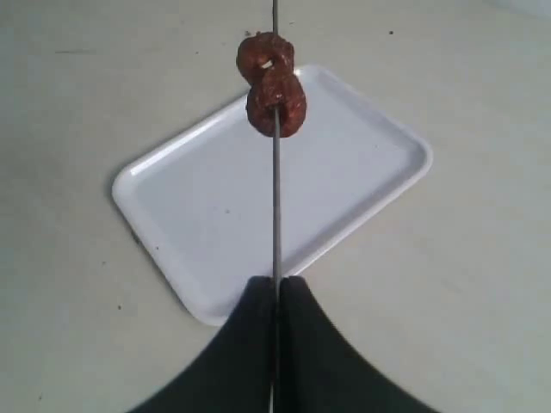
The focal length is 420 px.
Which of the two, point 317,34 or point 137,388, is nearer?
point 137,388

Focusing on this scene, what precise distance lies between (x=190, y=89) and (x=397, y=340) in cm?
34.0

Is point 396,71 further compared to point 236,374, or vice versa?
point 396,71

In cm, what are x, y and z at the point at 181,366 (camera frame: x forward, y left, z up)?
(31.2, 6.8, -12.8)

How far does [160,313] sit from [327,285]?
133 mm

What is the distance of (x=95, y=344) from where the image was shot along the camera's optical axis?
0.326 meters

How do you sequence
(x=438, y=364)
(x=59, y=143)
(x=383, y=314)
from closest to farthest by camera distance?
(x=438, y=364), (x=383, y=314), (x=59, y=143)

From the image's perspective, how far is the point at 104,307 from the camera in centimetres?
34.2

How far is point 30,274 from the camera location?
1.199 ft

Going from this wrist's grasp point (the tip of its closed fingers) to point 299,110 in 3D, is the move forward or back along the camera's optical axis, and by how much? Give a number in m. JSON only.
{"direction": "forward", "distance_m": 0.019}

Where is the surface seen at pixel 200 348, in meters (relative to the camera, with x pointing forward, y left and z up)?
(0.317, 0.055, -0.118)

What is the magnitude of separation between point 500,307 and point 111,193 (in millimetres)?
344

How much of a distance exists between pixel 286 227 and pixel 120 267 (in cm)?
14.5

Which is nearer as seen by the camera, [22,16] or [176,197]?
[176,197]

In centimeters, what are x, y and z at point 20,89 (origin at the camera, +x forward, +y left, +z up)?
(50.9, 30.2, 11.9)

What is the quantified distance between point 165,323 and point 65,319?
8.3cm

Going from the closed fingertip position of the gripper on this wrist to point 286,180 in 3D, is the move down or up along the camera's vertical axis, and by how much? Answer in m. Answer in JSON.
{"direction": "up", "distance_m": 0.043}

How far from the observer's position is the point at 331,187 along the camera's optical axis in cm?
38.9

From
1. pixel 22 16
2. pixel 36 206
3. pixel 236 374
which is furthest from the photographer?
pixel 22 16

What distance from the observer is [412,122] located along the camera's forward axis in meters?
0.427

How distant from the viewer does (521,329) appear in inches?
12.04

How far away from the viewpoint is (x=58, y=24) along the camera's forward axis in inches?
22.87

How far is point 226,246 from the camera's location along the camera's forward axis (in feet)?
1.194

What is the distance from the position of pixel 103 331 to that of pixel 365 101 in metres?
0.323

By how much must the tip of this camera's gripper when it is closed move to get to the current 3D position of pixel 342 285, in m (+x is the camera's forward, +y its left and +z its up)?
(0.215, -0.052, -0.042)

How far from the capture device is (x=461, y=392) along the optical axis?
287mm

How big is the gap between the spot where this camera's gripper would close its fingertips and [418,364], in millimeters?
223
